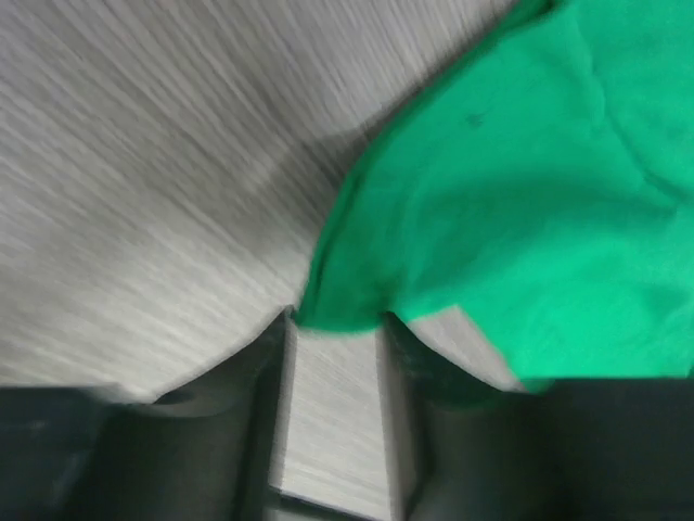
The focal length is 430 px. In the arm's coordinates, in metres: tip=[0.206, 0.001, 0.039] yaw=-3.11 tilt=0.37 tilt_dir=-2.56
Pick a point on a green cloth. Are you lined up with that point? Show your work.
Green cloth: pixel (522, 200)
Spot straight below the gripper: (334, 305)
Gap right in the image ~ 0.082 m
Gap up in the image ~ 0.021 m
Image right, in the arm's axes = (cos(yaw), sin(yaw)) = (cos(-3.11), sin(-3.11)) = (-1.000, -0.032)
Image up, in the arm's axes = (-sin(yaw), cos(yaw)) = (0.032, -1.000)
Move = gap right * image right + gap up * image up = 0.082 * (-1.000, -0.032) + 0.021 * (0.032, -1.000) = (-0.081, -0.024) m
Goal = tip + move = (0.206, 0.001) + (-0.081, -0.024) = (0.125, -0.023) m
Distance to move = sqrt((-0.081)**2 + (-0.024)**2) = 0.084 m
Lined up (within 0.02 m)? 0.084 >= 0.02, so no
